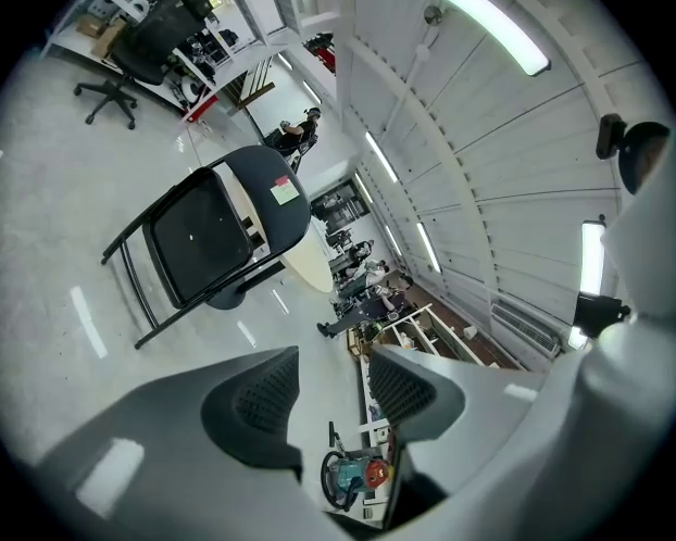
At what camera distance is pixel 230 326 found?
0.997 meters

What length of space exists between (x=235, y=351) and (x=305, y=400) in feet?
2.724

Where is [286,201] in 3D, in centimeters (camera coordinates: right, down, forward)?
(-17.6, -23.7, 52.3)

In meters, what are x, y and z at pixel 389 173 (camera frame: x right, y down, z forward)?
(1.063, -1.988, 2.997)

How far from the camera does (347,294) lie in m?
4.584

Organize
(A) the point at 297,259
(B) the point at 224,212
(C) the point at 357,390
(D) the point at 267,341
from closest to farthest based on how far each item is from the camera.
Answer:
(B) the point at 224,212 < (A) the point at 297,259 < (D) the point at 267,341 < (C) the point at 357,390

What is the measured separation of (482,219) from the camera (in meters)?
1.883

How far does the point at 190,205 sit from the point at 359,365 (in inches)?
145.32

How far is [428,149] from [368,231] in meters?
3.382

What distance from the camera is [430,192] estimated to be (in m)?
2.784

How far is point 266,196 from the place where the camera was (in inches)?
20.21

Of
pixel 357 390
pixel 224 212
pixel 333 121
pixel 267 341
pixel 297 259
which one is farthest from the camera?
pixel 333 121

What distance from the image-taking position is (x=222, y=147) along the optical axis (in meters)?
1.986

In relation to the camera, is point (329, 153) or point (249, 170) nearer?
point (249, 170)

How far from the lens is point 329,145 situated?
438.1cm

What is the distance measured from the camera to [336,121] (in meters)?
4.048

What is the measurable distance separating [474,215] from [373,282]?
10.288 feet

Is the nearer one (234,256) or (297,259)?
(234,256)

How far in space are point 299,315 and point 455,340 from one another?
250.6cm

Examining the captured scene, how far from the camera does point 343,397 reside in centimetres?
190.8

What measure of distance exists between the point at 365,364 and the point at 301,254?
9.749 ft

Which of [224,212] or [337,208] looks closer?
[224,212]

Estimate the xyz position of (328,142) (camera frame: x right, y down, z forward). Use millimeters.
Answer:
(-264, -3983, 4348)
